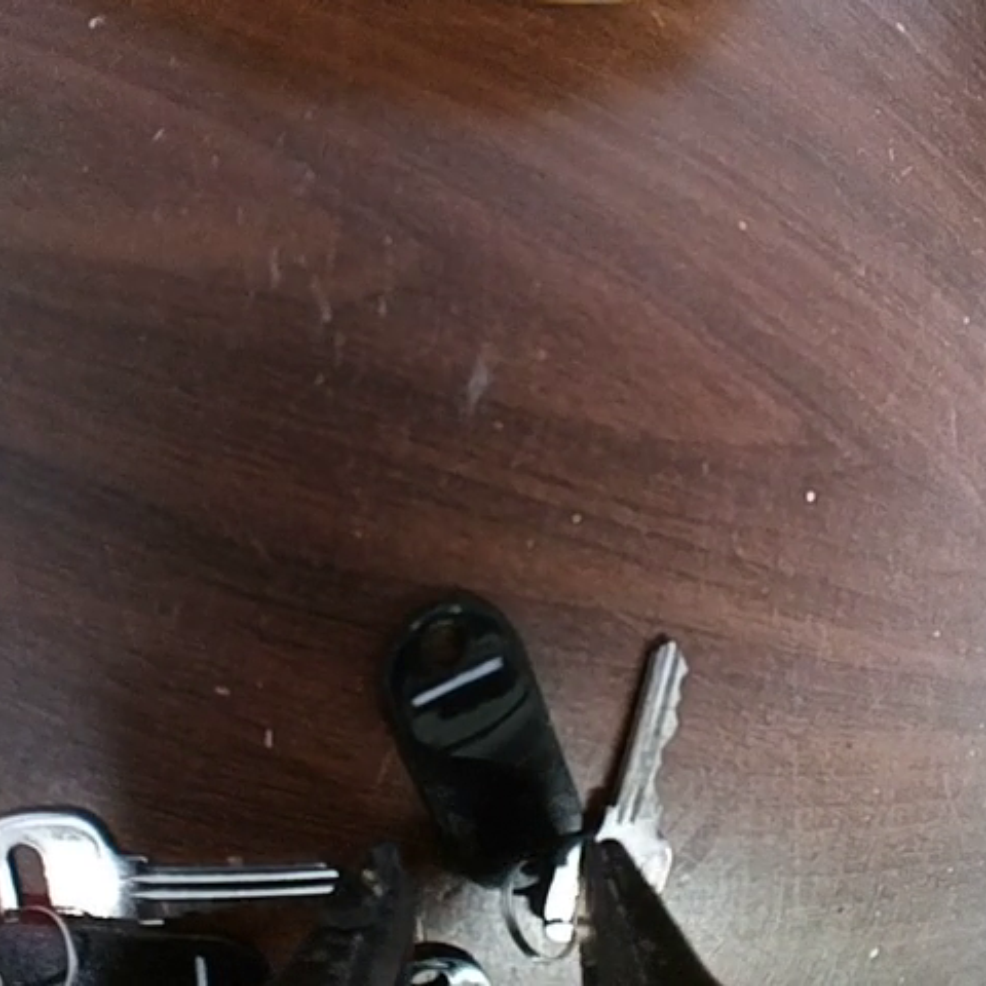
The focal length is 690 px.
will need to grip the dark-tagged key at (467, 713), how wide is it
A: 1.2 centimetres B: 2.2 centimetres
B: 2.2 centimetres
